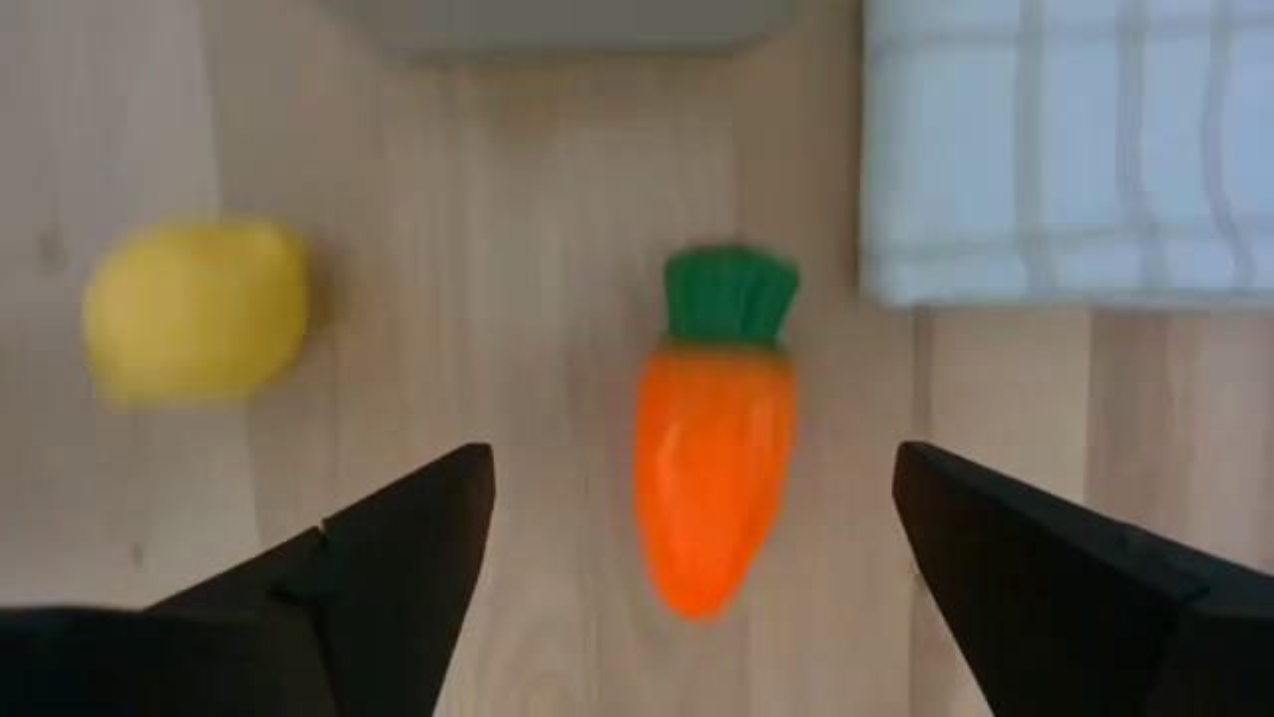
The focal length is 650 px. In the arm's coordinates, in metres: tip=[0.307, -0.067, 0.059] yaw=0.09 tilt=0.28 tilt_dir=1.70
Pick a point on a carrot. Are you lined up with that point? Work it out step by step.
Carrot: at (719, 387)
Where the gripper would land: (690, 440)
Error right in the picture ≈ 0.006 m
Error up in the picture ≈ 0.012 m
Picture right, in the arm's axes = (cos(yaw), sin(yaw)) = (cos(0.09), sin(0.09)) = (0.996, 0.090)
Picture up, in the arm's axes = (-sin(yaw), cos(yaw)) = (-0.090, 0.996)
Move = error right · picture right + error up · picture up = 0.006 · (0.996, 0.090) + 0.012 · (-0.090, 0.996) = (0.005, 0.012) m
Goal = tip + move = (0.307, -0.067) + (0.005, 0.012) = (0.312, -0.055) m
Distance to move = √(0.005² + 0.012²) = 0.013 m
Lined up (within 0.02 m)? 0.013 < 0.02, so yes
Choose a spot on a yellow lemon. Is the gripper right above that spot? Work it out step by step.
Yellow lemon: at (196, 311)
Where the gripper would land: (690, 440)
Error right in the picture ≈ -0.109 m
Error up in the picture ≈ 0.029 m
Picture right, in the arm's axes = (cos(yaw), sin(yaw)) = (cos(0.09), sin(0.09)) = (0.996, 0.090)
Picture up, in the arm's axes = (-sin(yaw), cos(yaw)) = (-0.090, 0.996)
Move = error right · picture right + error up · picture up = -0.109 · (0.996, 0.090) + 0.029 · (-0.090, 0.996) = (-0.111, 0.019) m
Goal = tip + move = (0.307, -0.067) + (-0.111, 0.019) = (0.196, -0.048) m
Distance to move = √((-0.111)² + 0.019²) = 0.113 m
Lined up (within 0.02 m)? 0.113 ≥ 0.02, so no
